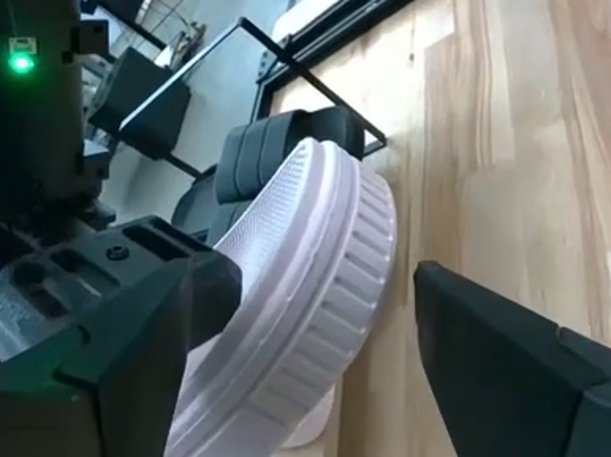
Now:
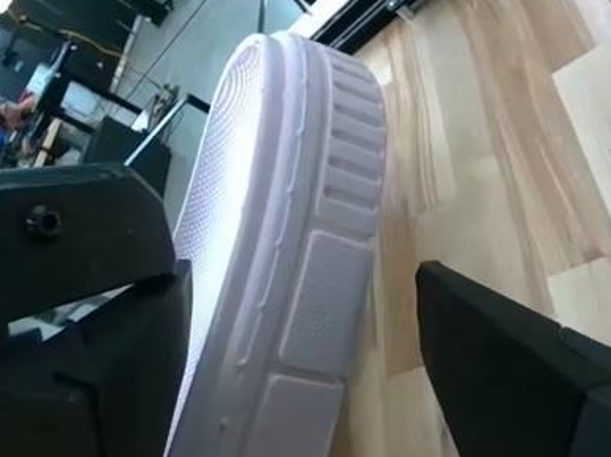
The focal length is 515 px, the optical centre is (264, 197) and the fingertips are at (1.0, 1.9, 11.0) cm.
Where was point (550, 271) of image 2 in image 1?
out of view
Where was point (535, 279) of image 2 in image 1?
[594, 253]
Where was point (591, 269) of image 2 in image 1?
out of view
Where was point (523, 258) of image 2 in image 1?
[582, 231]
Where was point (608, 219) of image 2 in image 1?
out of view
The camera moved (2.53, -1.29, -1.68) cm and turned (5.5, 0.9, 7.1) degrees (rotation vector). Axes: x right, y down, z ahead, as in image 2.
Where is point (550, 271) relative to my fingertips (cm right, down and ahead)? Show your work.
In image 1: out of view, so can't triangulate
Depth by eye ≈ 30.8 cm
Right of the camera ≈ 17.3 cm
Down from the camera ≈ 4.4 cm
From the fingertips = (right, down, depth) - fingertips = (17.3, 4.4, 30.8) - (1.0, 1.9, 11.0) = (16.3, 2.5, 19.8) cm
Between the fingers? no
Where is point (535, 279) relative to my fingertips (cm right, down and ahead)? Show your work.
In image 1: (594, 253)
Lens distortion: small
With the camera's turn undone = (594, 253) rotated by (-5.5, -0.9, -7.1) degrees = (594, 262)
Disparity in x = 594 - 535 = 59 px
Pixels from centre = 594 - 264 = 330 px
Depth = (focal length * move right - pixels from centre * move ahead) / disparity = (515 * 2.53 - 330 * (-1.68)) / 59 = (1302.95 - (-554.4)) / 59 = 1857.35 / 59 = 31.5 cm
Right of the camera ≈ 16.8 cm
Down from the camera ≈ 5.0 cm
From the fingertips = (right, down, depth) - fingertips = (16.8, 5.0, 31.5) - (1.0, 1.9, 11.0) = (15.8, 3.1, 20.5) cm
Between the fingers? no
